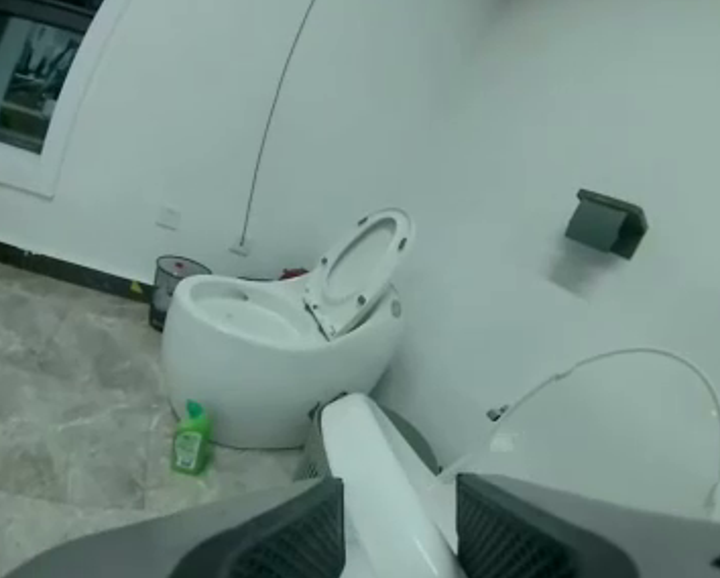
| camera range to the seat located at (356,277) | 933mm |
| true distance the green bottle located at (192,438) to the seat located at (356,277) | 625mm |
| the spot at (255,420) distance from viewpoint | 775mm |
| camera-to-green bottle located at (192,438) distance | 654mm |
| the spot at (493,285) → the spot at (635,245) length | 441mm |
